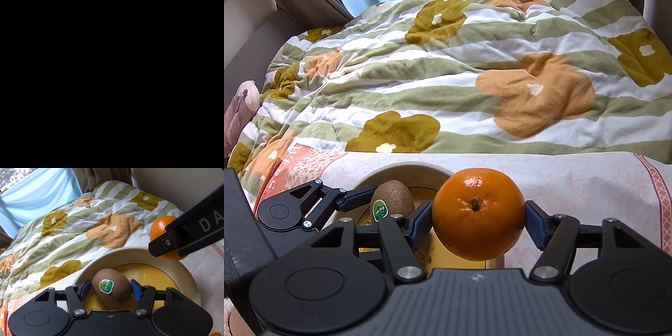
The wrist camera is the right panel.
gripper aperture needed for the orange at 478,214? 2.0 inches
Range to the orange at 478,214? 4.5 inches
